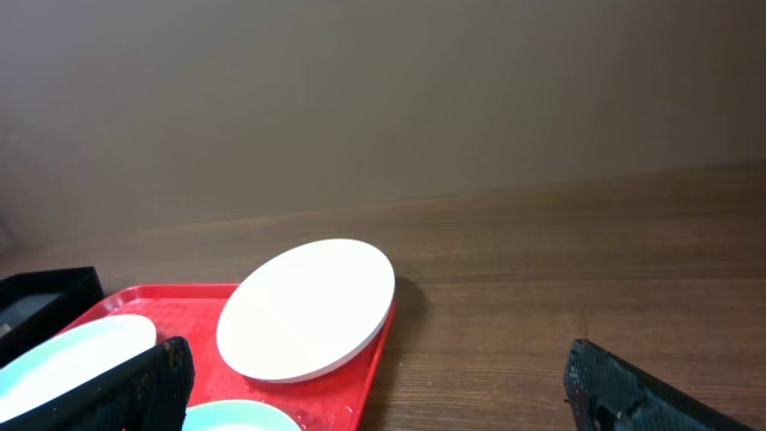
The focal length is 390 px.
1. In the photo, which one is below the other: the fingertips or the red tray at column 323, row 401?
The red tray at column 323, row 401 appears below the fingertips in the photo.
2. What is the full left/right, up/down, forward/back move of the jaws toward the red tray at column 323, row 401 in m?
To touch the red tray, the robot must shift its gripper 0.046 m to the left, 0.194 m down and 0.147 m forward.
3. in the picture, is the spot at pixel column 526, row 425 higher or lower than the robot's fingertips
In the picture, the spot at pixel column 526, row 425 appears lower than the robot's fingertips.
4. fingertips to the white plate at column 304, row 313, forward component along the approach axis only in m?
In the pointing direction, the distance still to close between the jaws and the white plate at column 304, row 313 is 0.257 m.
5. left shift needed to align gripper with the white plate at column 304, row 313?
yes
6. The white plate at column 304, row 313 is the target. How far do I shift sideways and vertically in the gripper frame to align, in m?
The alignment correction needed for the white plate at column 304, row 313 in gripper coordinates is 0.081 m to the left and 0.194 m down.
